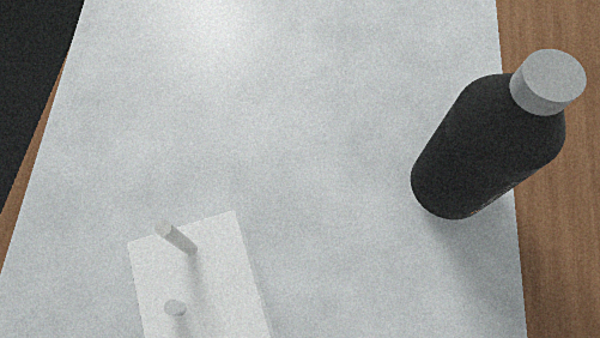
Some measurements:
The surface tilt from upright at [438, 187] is 0°.
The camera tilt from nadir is 22°.
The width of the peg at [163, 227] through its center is 0.9cm.
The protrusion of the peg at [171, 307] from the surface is 1.7cm.
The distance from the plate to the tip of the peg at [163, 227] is 5.9cm.
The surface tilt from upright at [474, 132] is 33°.
